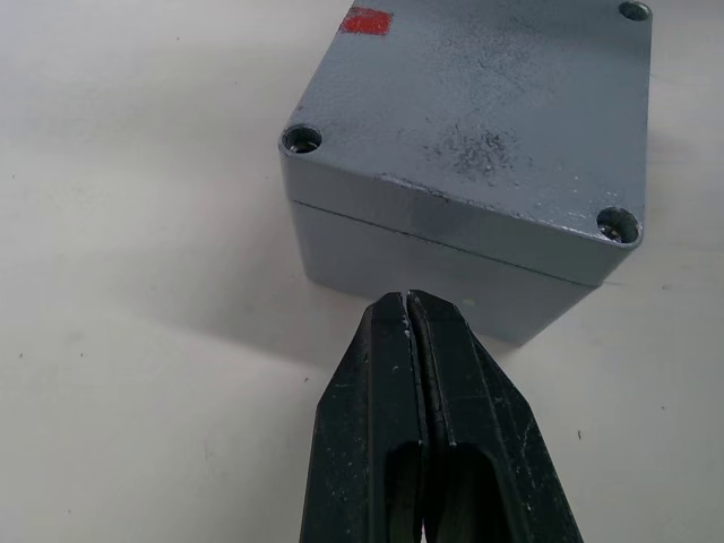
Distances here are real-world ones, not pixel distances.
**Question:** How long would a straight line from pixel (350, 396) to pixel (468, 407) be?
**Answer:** 1.7 centimetres

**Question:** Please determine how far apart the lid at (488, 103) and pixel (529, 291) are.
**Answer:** 4.4 centimetres

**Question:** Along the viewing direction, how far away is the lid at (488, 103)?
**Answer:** 9.8 centimetres

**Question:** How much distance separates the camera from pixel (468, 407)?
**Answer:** 6.0 centimetres

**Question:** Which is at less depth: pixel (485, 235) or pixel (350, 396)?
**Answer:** Pixel (350, 396)

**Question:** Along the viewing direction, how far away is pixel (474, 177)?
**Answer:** 8.7 centimetres

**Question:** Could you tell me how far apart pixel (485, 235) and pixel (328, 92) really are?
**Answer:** 4.6 centimetres

